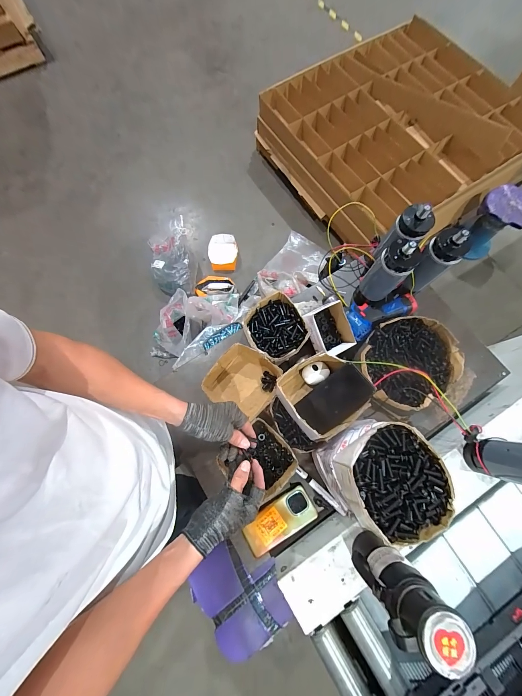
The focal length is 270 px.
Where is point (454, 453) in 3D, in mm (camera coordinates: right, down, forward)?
(423, 231, 595)

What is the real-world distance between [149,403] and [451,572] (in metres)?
0.66

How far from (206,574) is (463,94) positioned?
8.232 ft

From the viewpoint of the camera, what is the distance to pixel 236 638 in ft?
2.72

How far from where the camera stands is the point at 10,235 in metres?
1.48

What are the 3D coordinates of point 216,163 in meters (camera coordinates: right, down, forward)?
(-0.247, -1.029, 1.515)

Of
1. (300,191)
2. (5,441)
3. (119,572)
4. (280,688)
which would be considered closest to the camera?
(5,441)

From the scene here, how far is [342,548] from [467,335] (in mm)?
603

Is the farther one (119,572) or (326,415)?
(326,415)

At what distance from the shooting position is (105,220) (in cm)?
156.8

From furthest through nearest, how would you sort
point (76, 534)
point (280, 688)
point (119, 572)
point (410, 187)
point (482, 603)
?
point (410, 187) > point (280, 688) > point (482, 603) > point (119, 572) > point (76, 534)

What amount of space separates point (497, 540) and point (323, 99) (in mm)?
1886

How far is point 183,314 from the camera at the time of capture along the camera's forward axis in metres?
1.34

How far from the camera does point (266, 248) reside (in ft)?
5.24

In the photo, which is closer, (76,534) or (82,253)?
(76,534)

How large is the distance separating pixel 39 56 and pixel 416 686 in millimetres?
3001

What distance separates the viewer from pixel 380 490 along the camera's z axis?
0.40 meters

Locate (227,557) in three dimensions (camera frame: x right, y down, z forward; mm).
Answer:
(-113, 703, 912)

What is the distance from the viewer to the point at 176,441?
654mm

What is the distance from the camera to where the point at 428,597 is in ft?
1.16

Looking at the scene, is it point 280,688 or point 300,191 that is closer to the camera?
point 280,688

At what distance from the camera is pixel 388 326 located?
2.196 ft

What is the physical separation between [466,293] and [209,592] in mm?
1771
